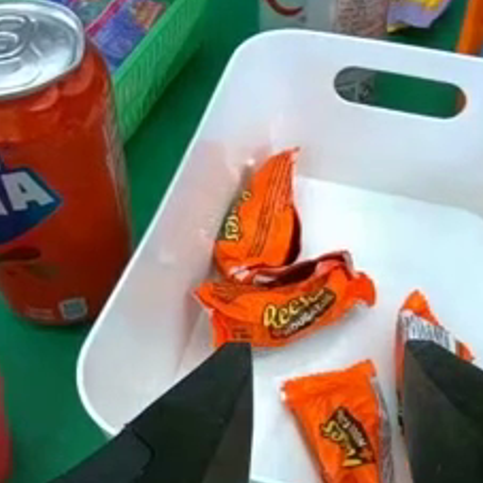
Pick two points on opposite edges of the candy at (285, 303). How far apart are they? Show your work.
Actual size ≈ 6.7 cm
Edge pixels: (213, 320), (372, 285)
Apparent size = √((372 - 213)² + (320 - 285)²) = 163 px
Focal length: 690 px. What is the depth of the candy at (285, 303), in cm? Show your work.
Depth = focal length × actual size / apparent size = 690 × 6.7 / 163 = 28.4 cm
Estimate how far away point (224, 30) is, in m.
0.438
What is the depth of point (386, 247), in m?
0.320
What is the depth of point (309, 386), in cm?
26.4
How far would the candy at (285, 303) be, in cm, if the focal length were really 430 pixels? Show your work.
Depth = focal length × actual size / apparent size = 430 × 6.7 / 163 = 17.7 cm
